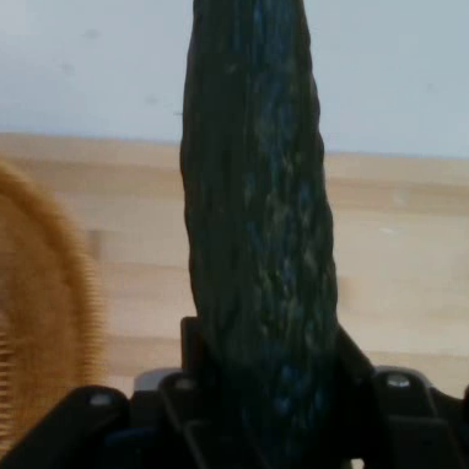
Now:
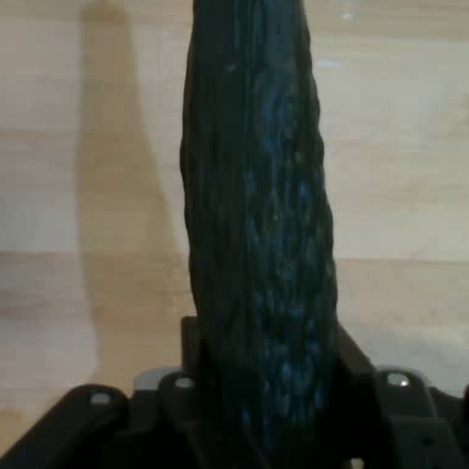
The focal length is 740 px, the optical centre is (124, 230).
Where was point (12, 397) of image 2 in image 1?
hidden
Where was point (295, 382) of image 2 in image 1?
moved
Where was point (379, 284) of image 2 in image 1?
[424, 370]
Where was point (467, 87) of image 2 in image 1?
out of view
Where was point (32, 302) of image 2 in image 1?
hidden
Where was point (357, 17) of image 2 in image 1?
[404, 201]
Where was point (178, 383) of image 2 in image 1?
on the gripper
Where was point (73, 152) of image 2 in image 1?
hidden
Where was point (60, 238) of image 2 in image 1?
hidden
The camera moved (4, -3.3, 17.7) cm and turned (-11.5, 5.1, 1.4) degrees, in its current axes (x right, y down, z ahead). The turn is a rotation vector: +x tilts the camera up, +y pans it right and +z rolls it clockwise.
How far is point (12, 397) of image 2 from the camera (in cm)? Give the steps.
Same point in image 1: hidden, so can't triangulate
Depth ≈ 25.2 cm
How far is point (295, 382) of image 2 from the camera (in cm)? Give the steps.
Same point in image 1: it moved, so can't triangulate
Depth ≈ 14.5 cm
